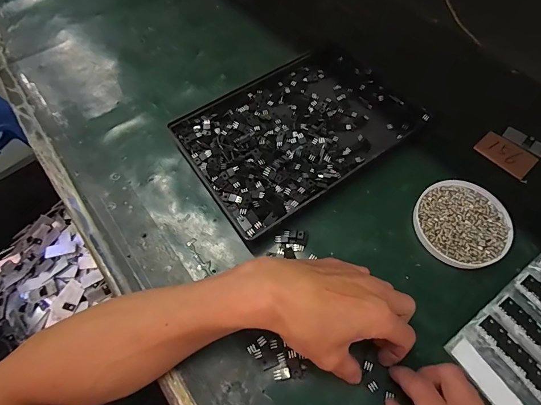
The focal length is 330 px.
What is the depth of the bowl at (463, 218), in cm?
35.9
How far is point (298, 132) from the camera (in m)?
0.409
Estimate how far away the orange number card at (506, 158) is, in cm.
41.4
